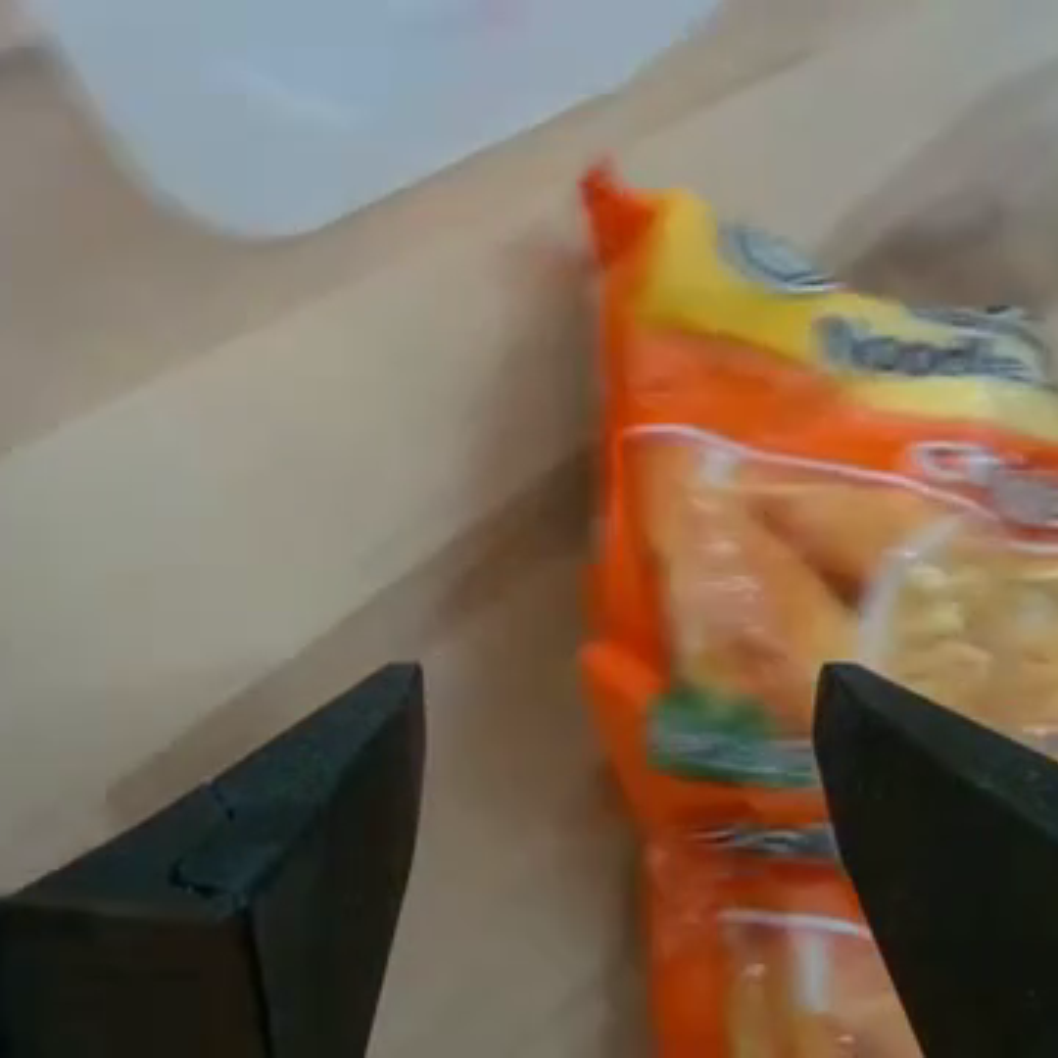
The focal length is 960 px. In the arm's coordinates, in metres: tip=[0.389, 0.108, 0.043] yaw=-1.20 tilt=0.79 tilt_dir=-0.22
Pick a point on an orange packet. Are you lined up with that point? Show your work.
Orange packet: pixel (880, 589)
Spot straight below the gripper: (458, 734)
Offset right in the image ~ 0.047 m
Offset up in the image ~ 0.019 m
Image right, in the arm's axes = (cos(yaw), sin(yaw)) = (cos(-1.20), sin(-1.20)) = (0.362, -0.932)
Image up, in the arm's axes = (-sin(yaw), cos(yaw)) = (0.932, 0.362)
Move = offset right * image right + offset up * image up = 0.047 * (0.362, -0.932) + 0.019 * (0.932, 0.362) = (0.035, -0.037) m
Target = tip + move = (0.389, 0.108) + (0.035, -0.037) = (0.424, 0.071) m
Length of the move = sqrt(0.035**2 + (-0.037)**2) = 0.051 m
Lined up (within 0.02 m)? 0.051 >= 0.02, so no
